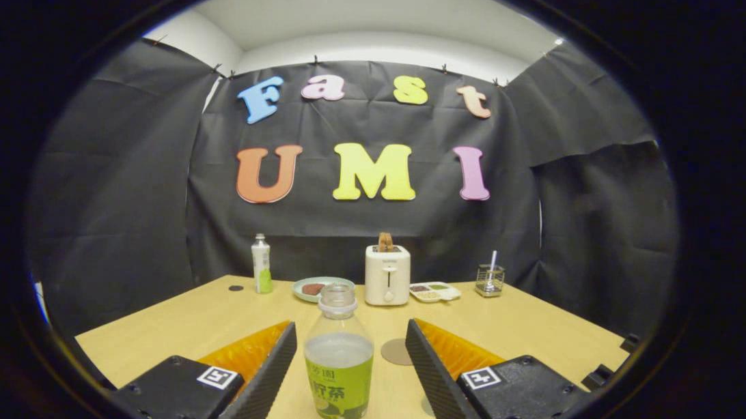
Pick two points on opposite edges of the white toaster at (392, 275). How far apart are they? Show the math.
Real size ≈ 12.0 cm
Opposite edges: (365, 275), (410, 275)
Size in pixels = 410 − 365 = 45 px
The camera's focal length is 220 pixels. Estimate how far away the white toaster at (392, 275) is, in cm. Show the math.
Depth = focal length × real size / size in pixels = 220 × 12.0 / 45 = 58.7 cm
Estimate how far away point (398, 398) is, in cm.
20.2
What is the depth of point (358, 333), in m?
0.137
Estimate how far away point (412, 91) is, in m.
0.876
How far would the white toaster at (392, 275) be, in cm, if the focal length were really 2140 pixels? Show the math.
Depth = focal length × real size / size in pixels = 2140 × 12.0 / 45 = 570.7 cm
